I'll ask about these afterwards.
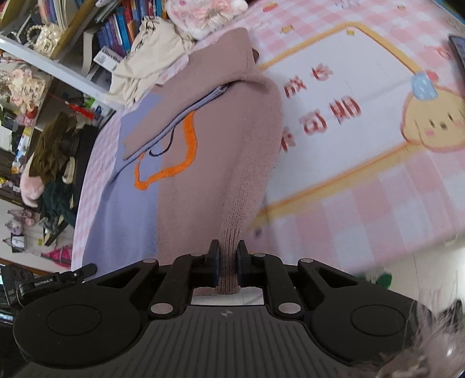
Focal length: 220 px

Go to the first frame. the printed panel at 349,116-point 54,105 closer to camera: The printed panel at 349,116.
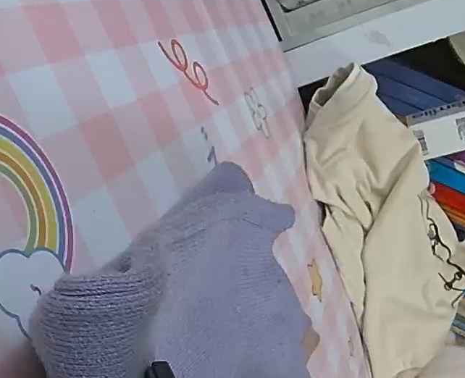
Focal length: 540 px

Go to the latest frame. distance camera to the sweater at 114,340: 121 mm.
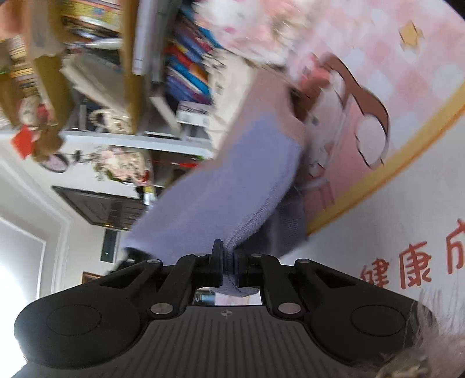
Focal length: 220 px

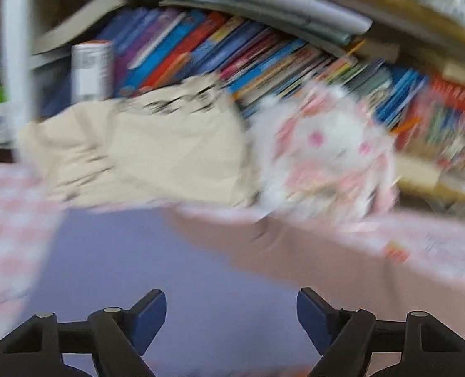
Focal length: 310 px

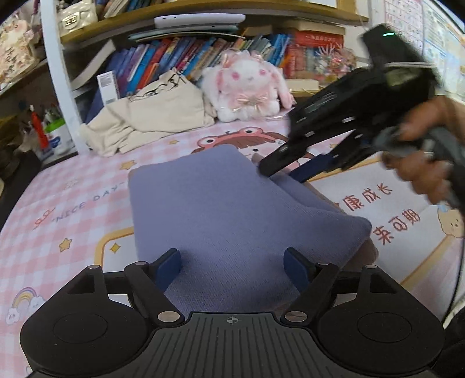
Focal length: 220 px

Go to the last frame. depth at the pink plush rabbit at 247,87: 439 mm.
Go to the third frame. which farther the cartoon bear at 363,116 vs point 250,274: The cartoon bear at 363,116.
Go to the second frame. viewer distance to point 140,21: 271 mm.
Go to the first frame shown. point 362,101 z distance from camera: 161 mm.
